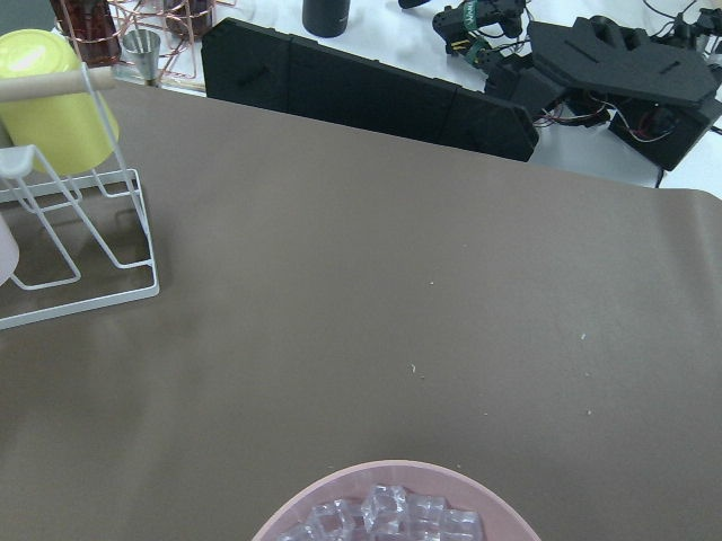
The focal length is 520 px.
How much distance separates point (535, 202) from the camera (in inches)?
21.81

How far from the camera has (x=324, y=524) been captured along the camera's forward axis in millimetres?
318

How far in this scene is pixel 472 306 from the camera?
0.480 m

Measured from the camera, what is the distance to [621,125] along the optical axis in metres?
0.753

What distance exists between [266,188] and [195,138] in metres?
0.095

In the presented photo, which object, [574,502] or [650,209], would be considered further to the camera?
[650,209]

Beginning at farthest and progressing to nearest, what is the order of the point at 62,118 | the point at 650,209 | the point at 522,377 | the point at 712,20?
the point at 712,20 → the point at 650,209 → the point at 522,377 → the point at 62,118

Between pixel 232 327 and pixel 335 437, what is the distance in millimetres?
124

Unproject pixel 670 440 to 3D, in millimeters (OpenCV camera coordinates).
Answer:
(261, 141, 442)

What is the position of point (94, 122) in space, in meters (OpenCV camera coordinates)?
(-0.195, -0.110, 0.381)

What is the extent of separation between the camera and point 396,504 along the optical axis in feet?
1.087

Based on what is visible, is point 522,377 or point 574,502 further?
point 522,377

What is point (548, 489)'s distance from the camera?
0.408m

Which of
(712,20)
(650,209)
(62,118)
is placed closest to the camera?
(62,118)

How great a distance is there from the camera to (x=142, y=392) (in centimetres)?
40.1

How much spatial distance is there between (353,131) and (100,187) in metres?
0.257

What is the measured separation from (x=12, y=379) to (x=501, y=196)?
467 mm

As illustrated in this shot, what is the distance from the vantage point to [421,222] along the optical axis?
520 mm

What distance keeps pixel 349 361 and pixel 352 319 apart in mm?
38

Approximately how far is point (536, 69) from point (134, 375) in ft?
1.836

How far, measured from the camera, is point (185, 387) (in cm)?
40.8

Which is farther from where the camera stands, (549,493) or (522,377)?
(522,377)

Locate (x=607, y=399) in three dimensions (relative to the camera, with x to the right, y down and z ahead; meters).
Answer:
(0.212, 0.109, 0.453)
